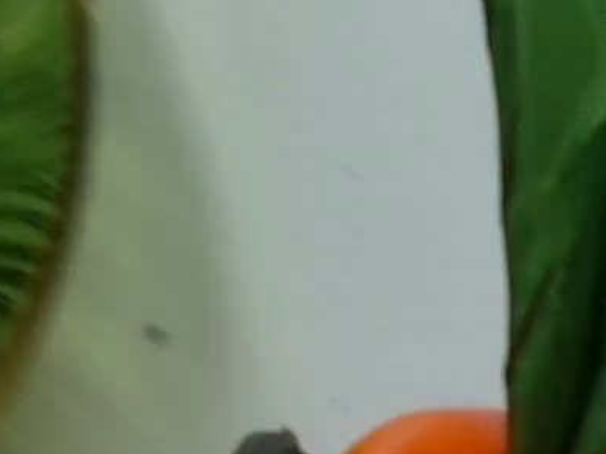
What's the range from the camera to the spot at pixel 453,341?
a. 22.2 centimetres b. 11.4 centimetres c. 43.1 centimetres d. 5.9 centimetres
a
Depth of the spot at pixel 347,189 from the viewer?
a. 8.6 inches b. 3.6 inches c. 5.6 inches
a
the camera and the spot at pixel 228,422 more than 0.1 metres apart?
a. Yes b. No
a
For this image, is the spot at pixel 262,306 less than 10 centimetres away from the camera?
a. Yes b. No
b
